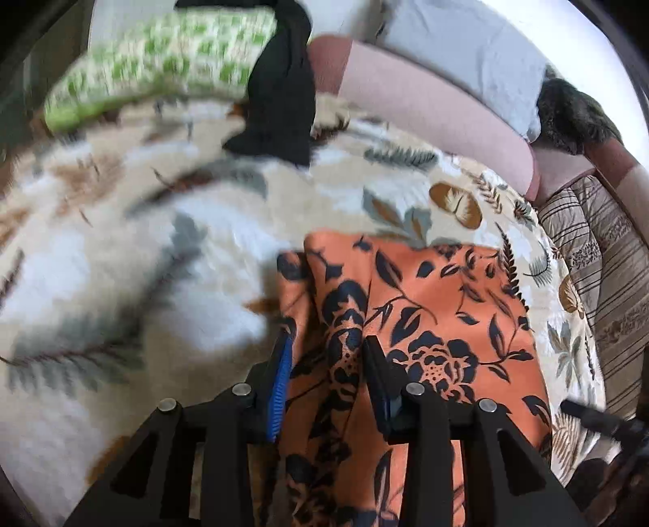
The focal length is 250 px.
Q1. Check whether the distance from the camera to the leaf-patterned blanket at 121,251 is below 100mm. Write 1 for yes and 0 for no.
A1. 0

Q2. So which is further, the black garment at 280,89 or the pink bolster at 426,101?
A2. the pink bolster

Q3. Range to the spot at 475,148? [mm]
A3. ~479mm

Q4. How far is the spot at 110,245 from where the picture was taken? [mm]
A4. ~158mm

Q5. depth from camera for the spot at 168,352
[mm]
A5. ~123mm

